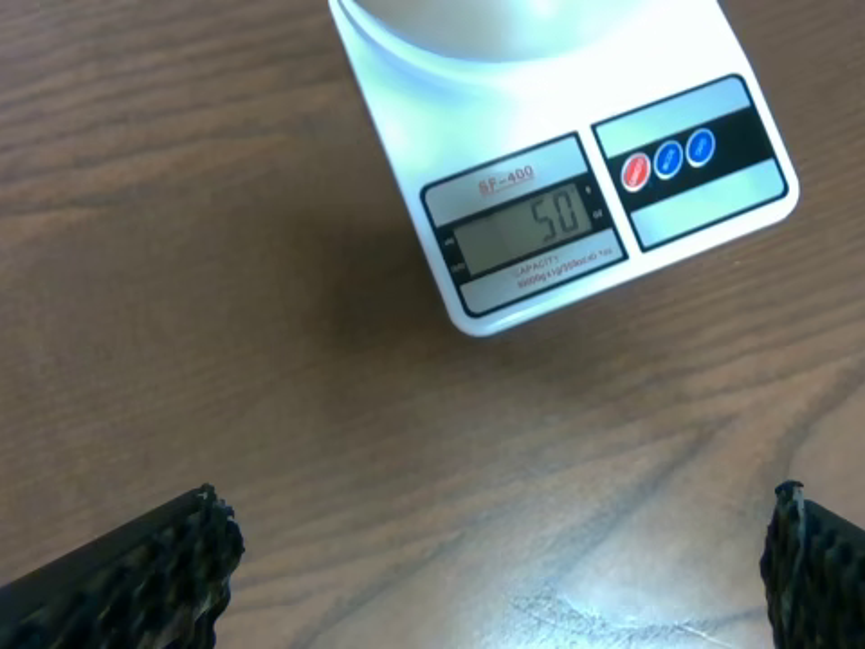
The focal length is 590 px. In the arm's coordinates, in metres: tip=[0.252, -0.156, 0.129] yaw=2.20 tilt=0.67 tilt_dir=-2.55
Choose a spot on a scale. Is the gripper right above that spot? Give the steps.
Scale: pixel (647, 172)
Going straight down, the gripper lands at: (490, 485)
Error right in the image ≈ 0.060 m
Error up in the image ≈ 0.122 m
Image right, in the arm's axes = (cos(yaw), sin(yaw)) = (cos(2.20), sin(2.20)) = (-0.589, 0.808)
Image up, in the arm's axes = (-sin(yaw), cos(yaw)) = (-0.808, -0.589)
Move = error right * image right + error up * image up = 0.060 * (-0.589, 0.808) + 0.122 * (-0.808, -0.589) = (-0.134, -0.023) m
Goal = tip + move = (0.252, -0.156) + (-0.134, -0.023) = (0.118, -0.179) m
Length of the move = sqrt((-0.134)^2 + (-0.023)^2) = 0.136 m
Lined up (within 0.02 m)? 0.136 >= 0.02, so no
